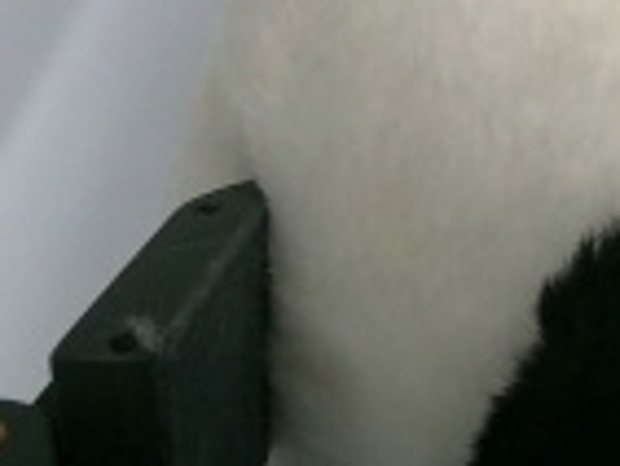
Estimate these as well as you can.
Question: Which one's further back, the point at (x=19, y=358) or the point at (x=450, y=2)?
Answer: point at (x=19, y=358)

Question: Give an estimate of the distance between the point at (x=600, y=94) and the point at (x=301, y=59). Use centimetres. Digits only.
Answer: 2.8

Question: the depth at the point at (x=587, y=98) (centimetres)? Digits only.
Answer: 7.3

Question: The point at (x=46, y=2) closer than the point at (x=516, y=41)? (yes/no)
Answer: No

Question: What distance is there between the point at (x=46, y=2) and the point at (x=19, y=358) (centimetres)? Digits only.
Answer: 9.5

